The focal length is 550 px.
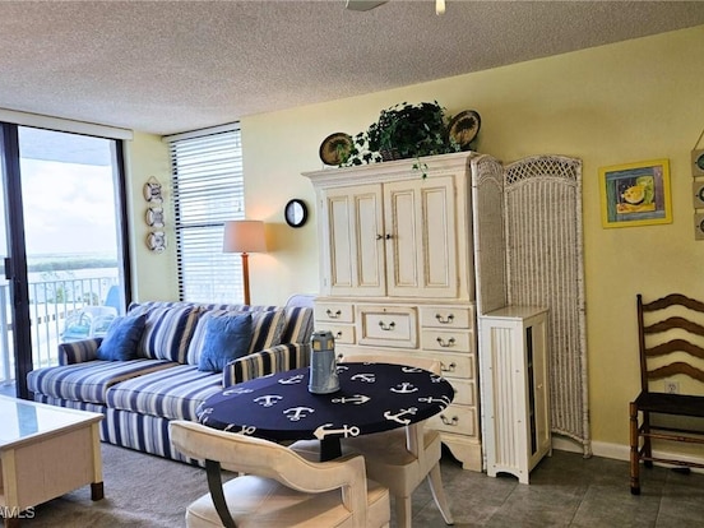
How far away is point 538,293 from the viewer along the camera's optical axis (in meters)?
3.39

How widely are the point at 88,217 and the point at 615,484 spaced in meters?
4.55

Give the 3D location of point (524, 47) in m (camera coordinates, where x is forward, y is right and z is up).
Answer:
(3.13, 0.99, 1.24)

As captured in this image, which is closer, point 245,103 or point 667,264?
point 667,264

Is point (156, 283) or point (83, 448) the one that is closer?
point (83, 448)

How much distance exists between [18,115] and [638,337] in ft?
15.2

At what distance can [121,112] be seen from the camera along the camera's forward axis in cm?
439

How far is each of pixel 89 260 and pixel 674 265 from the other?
458 cm

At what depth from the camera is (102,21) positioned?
2578 mm

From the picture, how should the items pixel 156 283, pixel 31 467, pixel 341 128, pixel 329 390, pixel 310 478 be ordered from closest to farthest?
pixel 310 478, pixel 329 390, pixel 31 467, pixel 341 128, pixel 156 283

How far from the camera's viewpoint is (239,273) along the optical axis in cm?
500

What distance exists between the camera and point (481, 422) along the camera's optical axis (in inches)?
124

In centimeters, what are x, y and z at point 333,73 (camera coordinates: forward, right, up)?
(349, -12, 122)

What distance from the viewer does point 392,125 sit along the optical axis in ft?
10.9

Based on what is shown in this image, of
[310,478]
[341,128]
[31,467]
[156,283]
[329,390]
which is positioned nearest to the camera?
[310,478]

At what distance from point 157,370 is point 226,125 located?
7.41 ft

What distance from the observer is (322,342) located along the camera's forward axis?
6.80 ft

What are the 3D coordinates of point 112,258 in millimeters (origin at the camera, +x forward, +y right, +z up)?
(5120, -2225, 53)

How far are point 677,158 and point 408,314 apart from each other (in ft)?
5.69

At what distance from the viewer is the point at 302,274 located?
4.52m

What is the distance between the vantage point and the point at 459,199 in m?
3.15

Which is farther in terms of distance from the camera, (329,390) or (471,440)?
(471,440)

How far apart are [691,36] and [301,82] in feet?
7.53
